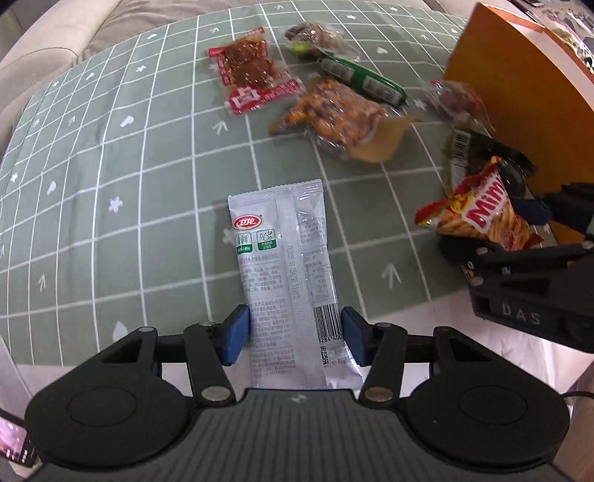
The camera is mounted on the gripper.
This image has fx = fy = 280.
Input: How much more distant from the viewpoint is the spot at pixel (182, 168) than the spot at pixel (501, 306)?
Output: Roughly 9.5 centimeters.
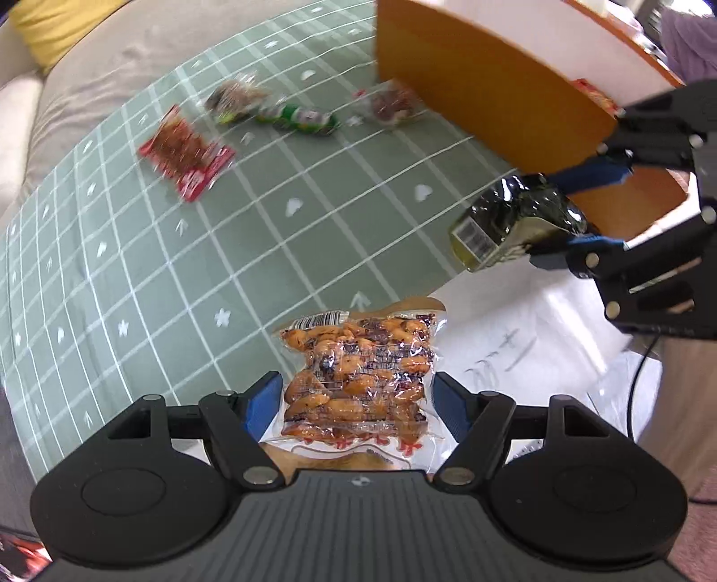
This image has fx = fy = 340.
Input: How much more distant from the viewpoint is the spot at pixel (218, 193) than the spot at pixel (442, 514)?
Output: Roughly 22.3 centimeters.
